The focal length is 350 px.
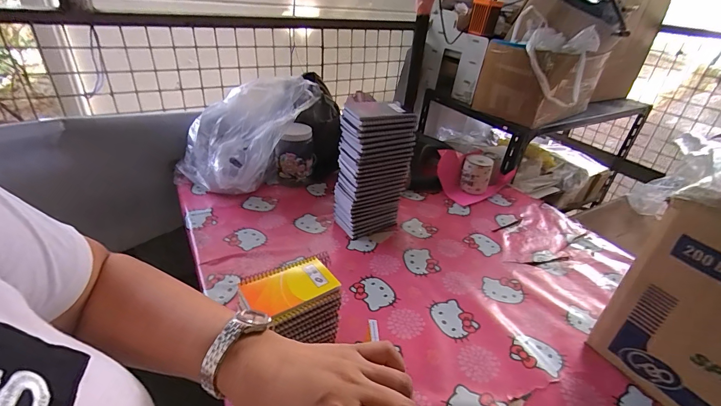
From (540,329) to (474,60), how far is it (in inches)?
35.44

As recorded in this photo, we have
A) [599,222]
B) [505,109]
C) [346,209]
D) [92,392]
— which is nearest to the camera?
[92,392]

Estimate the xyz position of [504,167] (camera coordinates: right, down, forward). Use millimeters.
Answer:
(467, -115, 1139)

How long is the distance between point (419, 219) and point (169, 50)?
78.3cm

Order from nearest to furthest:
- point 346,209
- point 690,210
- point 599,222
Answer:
point 690,210, point 346,209, point 599,222

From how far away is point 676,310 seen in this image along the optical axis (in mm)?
477

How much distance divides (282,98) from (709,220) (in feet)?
2.846

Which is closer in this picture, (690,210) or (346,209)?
(690,210)

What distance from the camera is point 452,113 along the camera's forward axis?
1.633 metres

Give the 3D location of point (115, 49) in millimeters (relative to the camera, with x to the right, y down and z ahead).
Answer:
(-597, -375, 859)

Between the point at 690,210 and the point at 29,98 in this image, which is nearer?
the point at 690,210

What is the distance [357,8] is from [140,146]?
6.534 feet

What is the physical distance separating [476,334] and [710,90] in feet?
4.592

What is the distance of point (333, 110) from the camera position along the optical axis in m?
1.029

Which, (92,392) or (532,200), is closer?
(92,392)

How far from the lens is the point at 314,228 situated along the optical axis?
2.718ft

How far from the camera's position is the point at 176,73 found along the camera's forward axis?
0.953 metres

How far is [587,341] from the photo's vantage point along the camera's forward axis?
61.0 cm

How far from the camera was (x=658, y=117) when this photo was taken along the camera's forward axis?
1.431m

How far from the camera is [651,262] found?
0.488m

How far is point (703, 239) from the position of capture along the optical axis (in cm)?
43.1

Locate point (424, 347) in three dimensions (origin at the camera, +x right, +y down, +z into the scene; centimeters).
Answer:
(10.3, 23.6, 57.3)

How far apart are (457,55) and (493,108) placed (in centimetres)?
23.5
